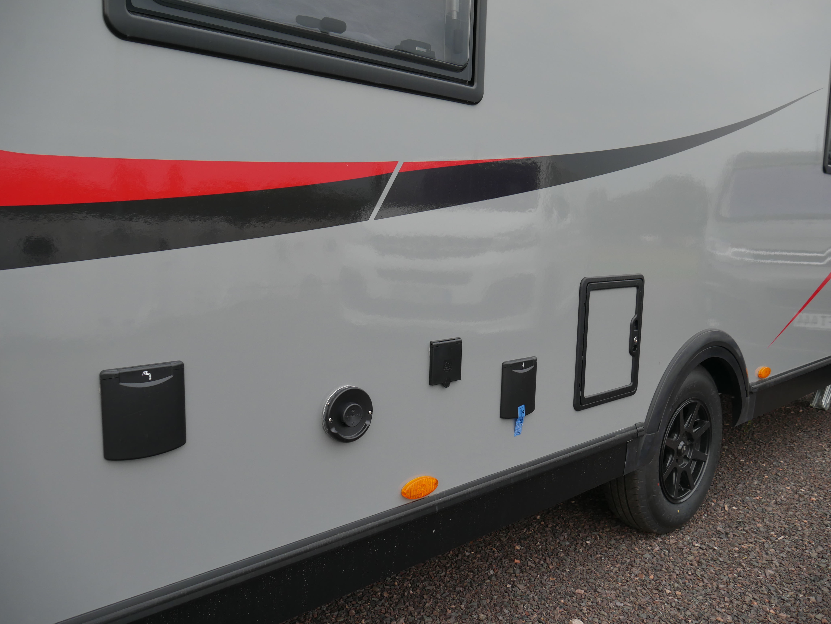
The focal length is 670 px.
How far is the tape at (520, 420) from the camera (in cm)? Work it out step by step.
Endpoints: (522, 405), (517, 435)
True size: about 7.8 cm
Size in the image = sqrt((522 - 517)^2 + (435 - 405)^2) = 30 px
Depth = focal length * true size / size in the image = 670 * 7.8 / 30 = 174.2 cm
